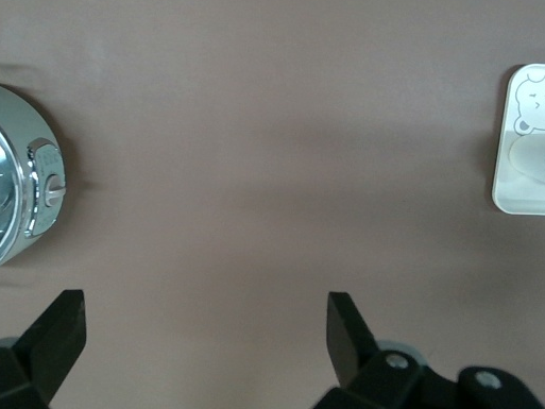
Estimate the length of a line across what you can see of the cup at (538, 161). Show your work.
True size ≈ 6.6 cm
Edges: (538, 134), (538, 181)
Size in the image = 181 − 134 = 47 px
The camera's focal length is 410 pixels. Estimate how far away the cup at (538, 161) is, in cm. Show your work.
Depth = focal length × true size ÷ size in the image = 410 × 6.6 ÷ 47 = 57.6 cm
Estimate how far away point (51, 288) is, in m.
0.614
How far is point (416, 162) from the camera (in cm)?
60.5
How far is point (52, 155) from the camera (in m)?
0.519
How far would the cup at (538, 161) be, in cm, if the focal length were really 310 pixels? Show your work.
Depth = focal length × true size ÷ size in the image = 310 × 6.6 ÷ 47 = 43.5 cm
